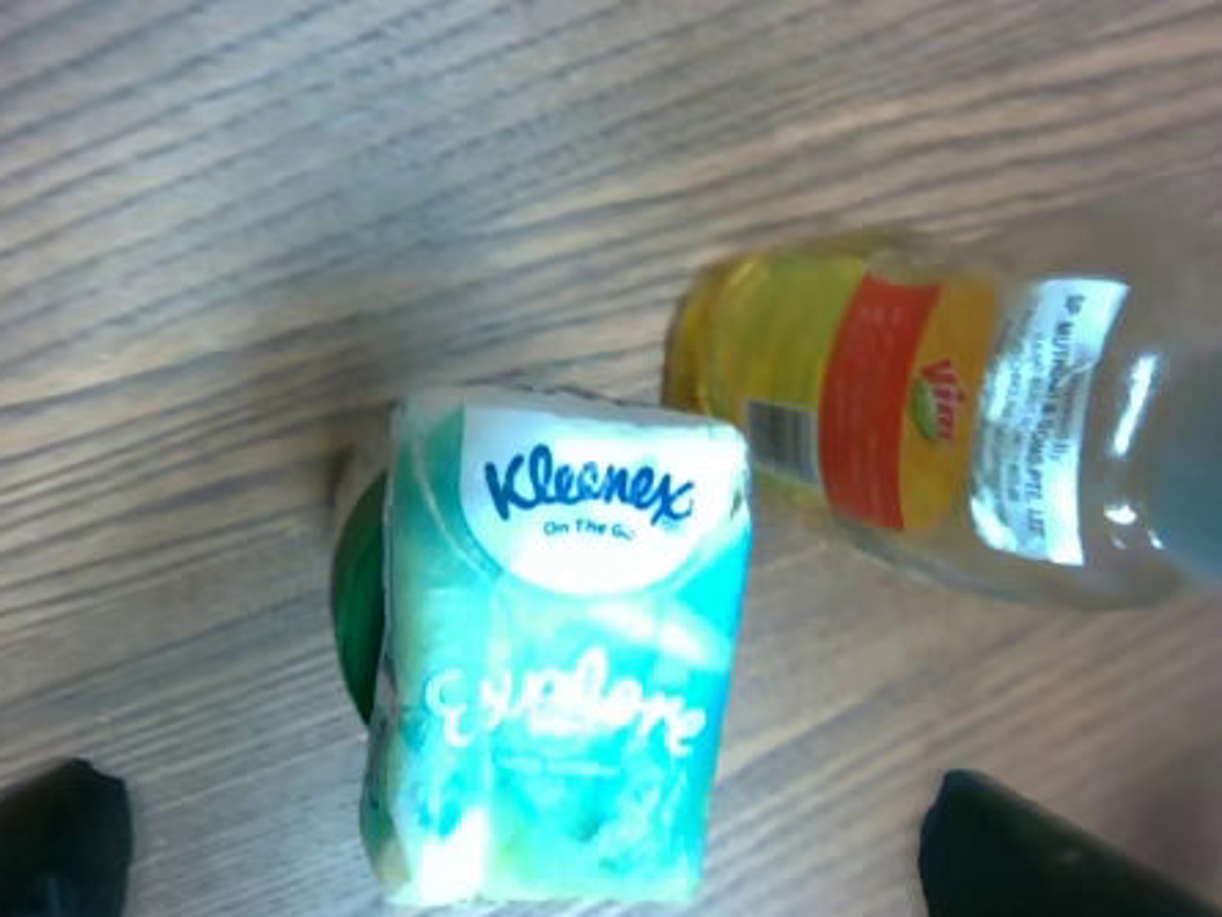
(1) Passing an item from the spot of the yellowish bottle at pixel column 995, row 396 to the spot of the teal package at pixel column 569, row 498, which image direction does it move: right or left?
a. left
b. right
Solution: a. left
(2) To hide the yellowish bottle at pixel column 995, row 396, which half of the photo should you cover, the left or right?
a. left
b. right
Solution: b. right
